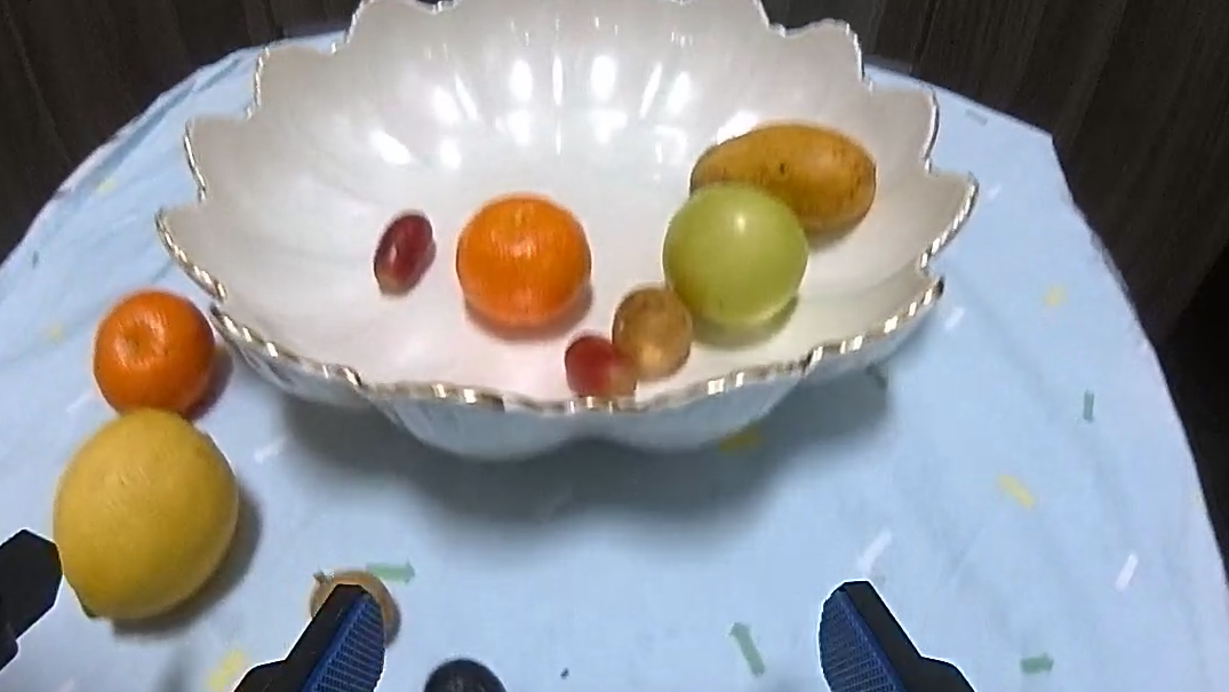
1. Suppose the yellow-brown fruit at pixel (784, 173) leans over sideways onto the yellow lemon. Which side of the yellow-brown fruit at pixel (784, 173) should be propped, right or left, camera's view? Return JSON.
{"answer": "left"}
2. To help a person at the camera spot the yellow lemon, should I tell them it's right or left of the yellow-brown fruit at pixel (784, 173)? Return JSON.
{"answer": "left"}
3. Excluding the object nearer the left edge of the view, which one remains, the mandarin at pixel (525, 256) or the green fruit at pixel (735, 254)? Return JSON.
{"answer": "the green fruit"}
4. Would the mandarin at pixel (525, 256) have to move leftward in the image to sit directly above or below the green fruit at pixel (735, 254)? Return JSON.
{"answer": "no"}
